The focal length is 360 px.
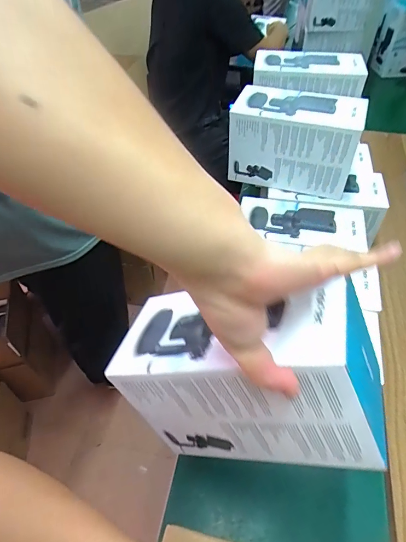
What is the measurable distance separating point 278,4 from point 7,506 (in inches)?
111.48

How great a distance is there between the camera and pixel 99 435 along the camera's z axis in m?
1.282

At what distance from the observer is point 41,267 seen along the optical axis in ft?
2.202

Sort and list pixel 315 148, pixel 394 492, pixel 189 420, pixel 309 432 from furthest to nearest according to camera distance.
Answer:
1. pixel 315 148
2. pixel 394 492
3. pixel 189 420
4. pixel 309 432

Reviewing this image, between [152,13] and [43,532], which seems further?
[152,13]

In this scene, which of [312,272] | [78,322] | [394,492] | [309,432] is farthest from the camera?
[78,322]

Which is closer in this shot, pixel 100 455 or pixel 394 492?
pixel 394 492

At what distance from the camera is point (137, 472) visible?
4.011ft

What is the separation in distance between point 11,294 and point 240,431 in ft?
4.281

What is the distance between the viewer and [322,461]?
1.113 feet

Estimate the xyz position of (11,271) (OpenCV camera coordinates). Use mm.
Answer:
(-338, 1, 640)

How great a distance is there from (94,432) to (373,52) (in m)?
1.741

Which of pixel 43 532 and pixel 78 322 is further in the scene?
pixel 78 322

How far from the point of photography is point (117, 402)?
128.1 centimetres

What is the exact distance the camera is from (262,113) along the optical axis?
2.103 ft

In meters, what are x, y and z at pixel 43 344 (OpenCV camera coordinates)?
(-0.681, 0.312, 1.543)

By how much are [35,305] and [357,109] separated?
1319mm

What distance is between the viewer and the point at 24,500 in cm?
27.7

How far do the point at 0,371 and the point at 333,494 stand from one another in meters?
1.025

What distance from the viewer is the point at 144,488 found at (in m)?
1.210

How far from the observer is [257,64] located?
0.774 meters

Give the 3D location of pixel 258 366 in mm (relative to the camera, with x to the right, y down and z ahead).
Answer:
(40, 69, 260)

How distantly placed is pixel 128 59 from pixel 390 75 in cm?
104.4
